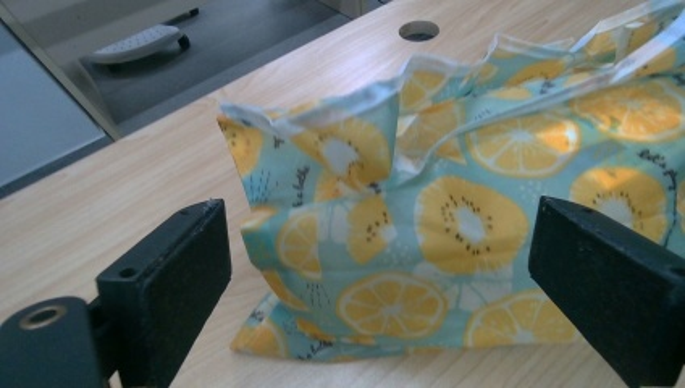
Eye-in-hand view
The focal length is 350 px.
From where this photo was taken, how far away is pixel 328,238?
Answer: I'd say 17 centimeters.
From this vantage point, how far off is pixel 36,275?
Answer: That's 29 centimeters.
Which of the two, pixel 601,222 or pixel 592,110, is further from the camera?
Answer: My answer is pixel 592,110.
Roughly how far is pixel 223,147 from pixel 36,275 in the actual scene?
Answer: Best guess: 19 centimeters.
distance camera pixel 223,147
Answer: That's 35 centimeters.
